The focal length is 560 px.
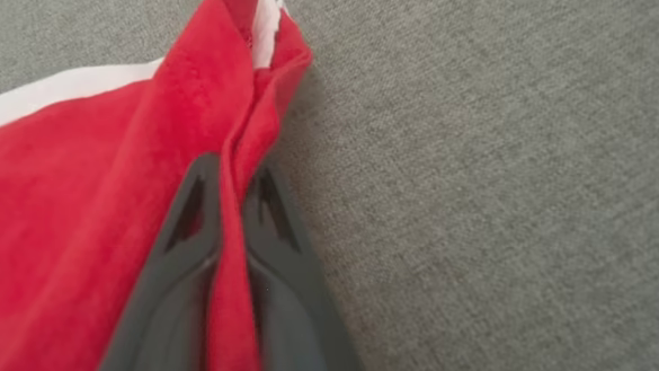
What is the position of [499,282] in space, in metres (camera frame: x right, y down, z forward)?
(0.032, 0.018, 0.116)

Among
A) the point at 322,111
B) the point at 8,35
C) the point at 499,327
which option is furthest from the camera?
the point at 8,35

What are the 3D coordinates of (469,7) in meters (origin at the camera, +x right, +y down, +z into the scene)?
(0.038, -0.049, 0.152)

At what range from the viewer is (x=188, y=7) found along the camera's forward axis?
18.2cm

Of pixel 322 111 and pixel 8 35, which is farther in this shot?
pixel 8 35

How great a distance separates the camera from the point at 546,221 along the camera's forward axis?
0.120 meters

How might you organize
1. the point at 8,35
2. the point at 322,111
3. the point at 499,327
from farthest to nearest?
the point at 8,35 > the point at 322,111 > the point at 499,327

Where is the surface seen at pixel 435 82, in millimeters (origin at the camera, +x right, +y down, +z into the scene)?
(26, -26, 142)

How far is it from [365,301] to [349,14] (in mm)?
85

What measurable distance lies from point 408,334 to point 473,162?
4.0 cm

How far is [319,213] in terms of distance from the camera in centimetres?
13.1

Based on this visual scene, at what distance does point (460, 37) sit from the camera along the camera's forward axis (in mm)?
148

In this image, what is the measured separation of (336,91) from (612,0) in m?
0.072

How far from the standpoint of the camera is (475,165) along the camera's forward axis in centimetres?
12.9

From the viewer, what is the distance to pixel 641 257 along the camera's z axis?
11.2 cm

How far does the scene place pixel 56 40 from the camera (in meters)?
0.192

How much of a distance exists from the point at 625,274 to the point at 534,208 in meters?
0.020

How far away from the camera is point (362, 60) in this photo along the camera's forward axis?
0.151 meters

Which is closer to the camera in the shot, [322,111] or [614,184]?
[614,184]

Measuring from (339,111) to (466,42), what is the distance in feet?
0.123

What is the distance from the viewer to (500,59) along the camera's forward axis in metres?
0.141
